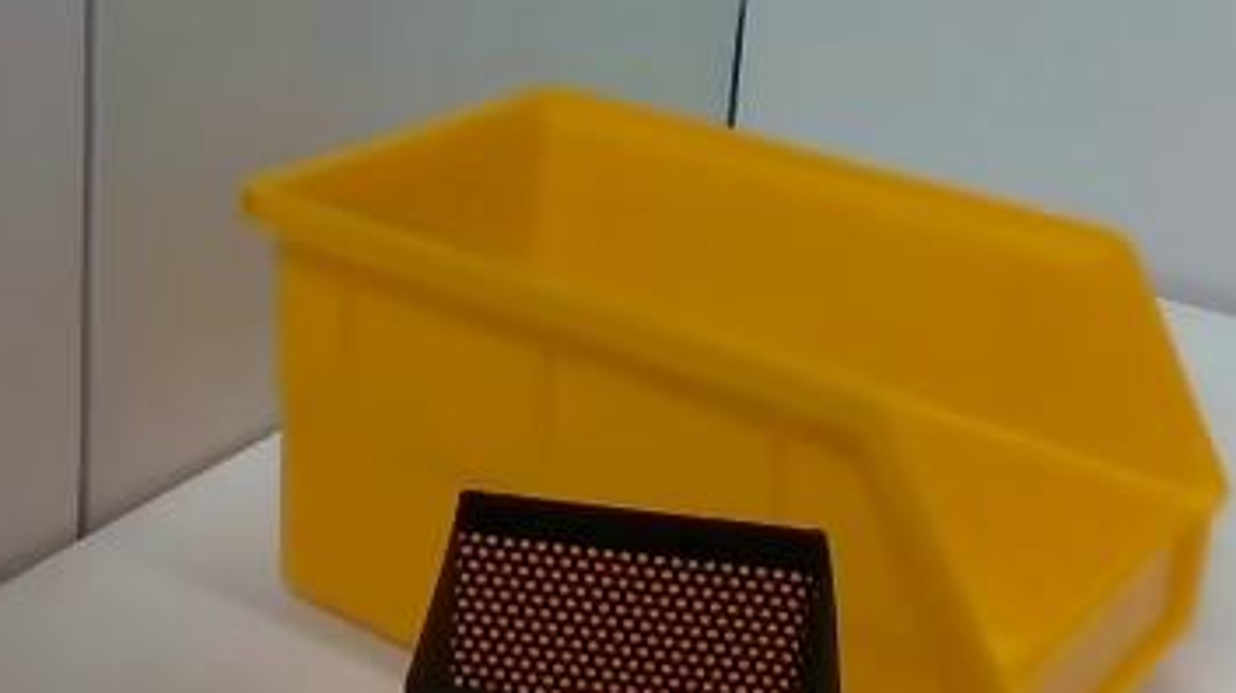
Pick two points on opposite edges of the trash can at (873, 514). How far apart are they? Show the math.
Actual size ≈ 23.7 cm
Endpoints: (283, 358), (1196, 600)
Size in the image = √((1196 - 283)² + (600 - 358)²) = 945 px
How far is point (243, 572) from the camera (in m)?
0.60
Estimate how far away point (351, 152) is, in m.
0.57
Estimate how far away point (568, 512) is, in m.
0.41
